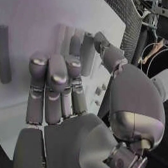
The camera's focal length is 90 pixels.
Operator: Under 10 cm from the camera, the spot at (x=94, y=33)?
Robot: no
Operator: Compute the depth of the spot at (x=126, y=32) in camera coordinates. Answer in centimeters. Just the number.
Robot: 31.4
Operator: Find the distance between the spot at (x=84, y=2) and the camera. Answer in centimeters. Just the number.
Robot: 11.8
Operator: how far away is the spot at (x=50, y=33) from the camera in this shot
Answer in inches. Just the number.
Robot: 4.1
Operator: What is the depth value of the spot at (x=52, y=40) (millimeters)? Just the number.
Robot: 112
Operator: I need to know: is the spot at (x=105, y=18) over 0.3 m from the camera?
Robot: no
